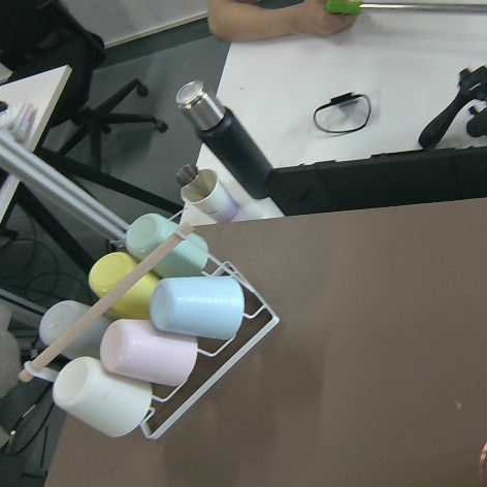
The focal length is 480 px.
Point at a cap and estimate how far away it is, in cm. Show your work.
Location: (196, 103)
Edge pixels: (183, 87), (216, 124)
Apparent span = √((216 - 183)² + (124 - 87)²) = 50 px
Physical span ≈ 7.4 cm
Depth = focal length · physical span / apparent span = 480 · 7.4 / 50 = 71.0 cm
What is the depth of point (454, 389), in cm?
52.2
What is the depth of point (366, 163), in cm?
66.5
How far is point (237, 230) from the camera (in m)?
0.739
